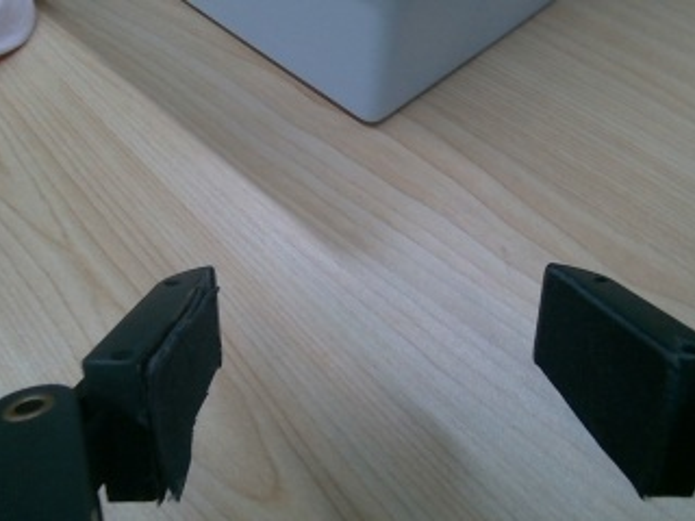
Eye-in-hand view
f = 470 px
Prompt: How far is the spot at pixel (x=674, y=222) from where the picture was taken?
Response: ~0.171 m

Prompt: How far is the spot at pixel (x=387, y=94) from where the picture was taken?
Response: ~0.172 m

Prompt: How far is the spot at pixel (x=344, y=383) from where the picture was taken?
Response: ~0.135 m

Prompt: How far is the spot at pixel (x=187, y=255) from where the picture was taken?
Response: ~0.154 m

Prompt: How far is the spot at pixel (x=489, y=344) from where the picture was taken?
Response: ~0.144 m

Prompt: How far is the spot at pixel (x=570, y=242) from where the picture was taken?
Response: ~0.164 m

